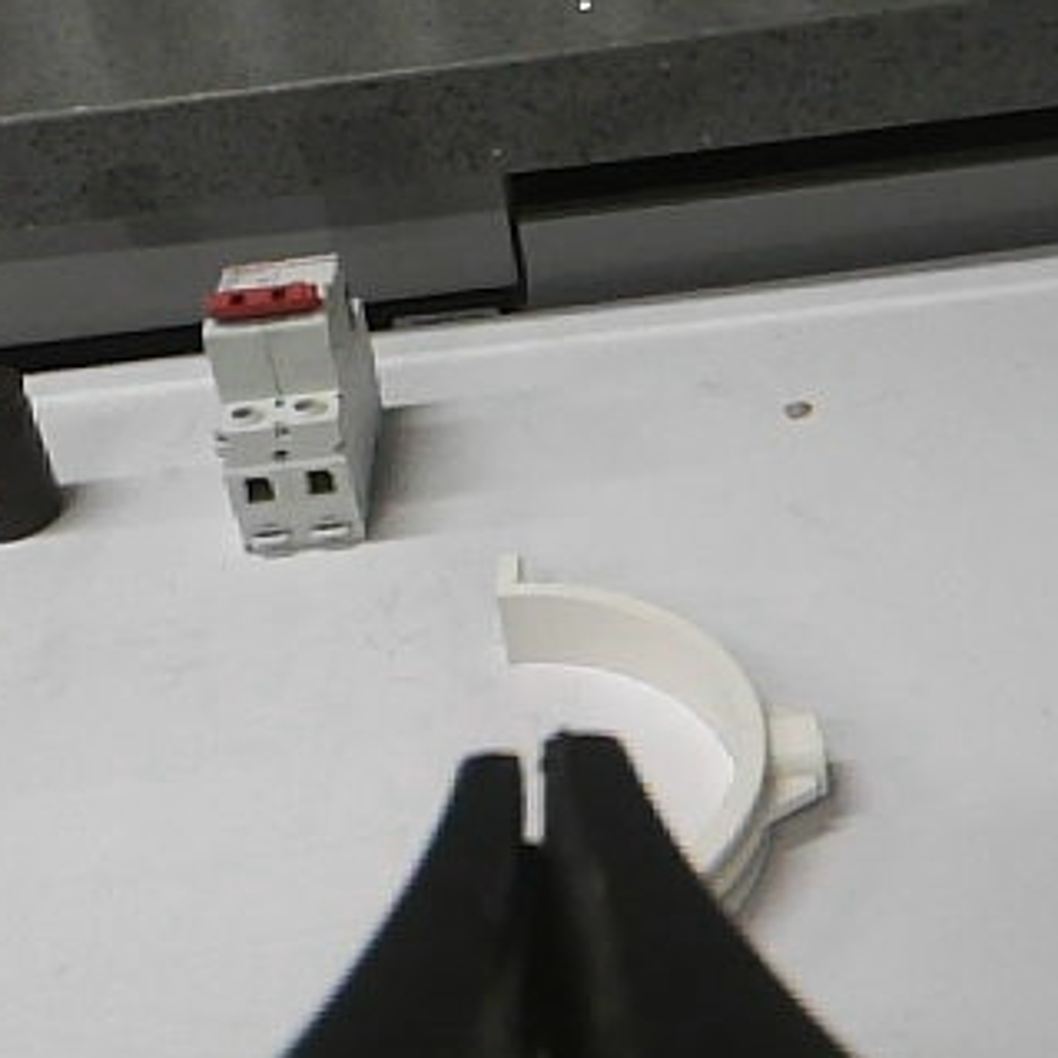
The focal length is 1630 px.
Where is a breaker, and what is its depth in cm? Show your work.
Pixel: (290, 356)
Edges: (278, 264), (313, 544)
Span in pixels = sqrt((313 - 278)^2 + (544 - 264)^2) = 282 px
Actual span ≈ 8.1 cm
Depth = focal length * actual span / span in pixels = 1630 * 8.1 / 282 = 46.8 cm
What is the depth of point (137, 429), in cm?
54.9
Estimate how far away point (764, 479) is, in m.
0.470
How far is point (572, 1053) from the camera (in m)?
0.091
